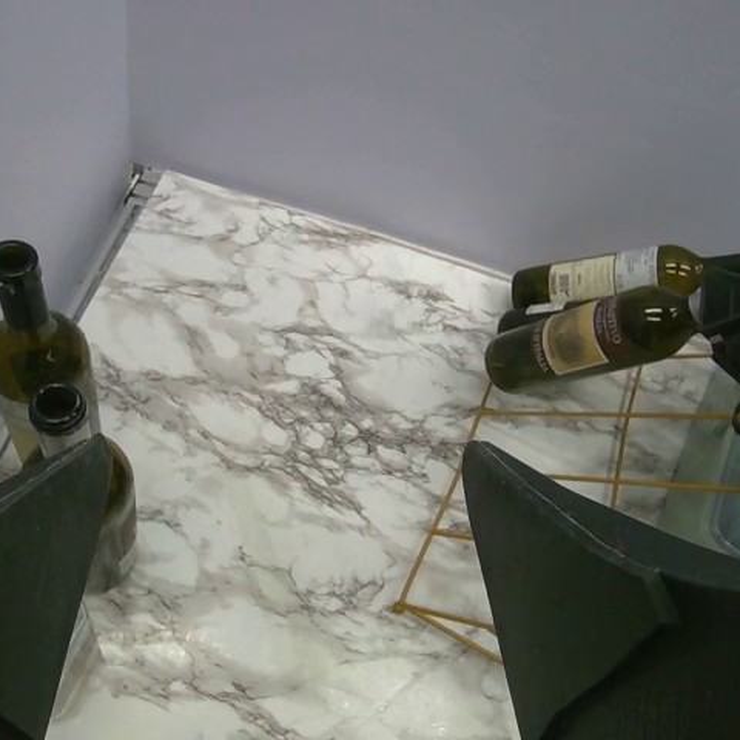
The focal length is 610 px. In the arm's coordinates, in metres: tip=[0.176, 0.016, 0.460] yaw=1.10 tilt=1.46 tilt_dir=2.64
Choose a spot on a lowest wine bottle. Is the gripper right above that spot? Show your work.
Lowest wine bottle: pixel (59, 409)
Spot straight below the gripper: (182, 682)
Error right in the picture ≈ -0.091 m
Error up in the picture ≈ 0.096 m
Picture right, in the arm's axes = (cos(yaw), sin(yaw)) = (cos(1.10), sin(1.10)) = (0.454, 0.891)
Picture up, in the arm's axes = (-sin(yaw), cos(yaw)) = (-0.891, 0.454)
Move = error right * picture right + error up * picture up = -0.091 * (0.454, 0.891) + 0.096 * (-0.891, 0.454) = (-0.127, -0.037) m
Goal = tip + move = (0.176, 0.016) + (-0.127, -0.037) = (0.049, -0.021) m
Length of the move = sqrt((-0.127)^2 + (-0.037)^2) = 0.132 m
Lined up (within 0.02 m)? 0.132 >= 0.02, so no
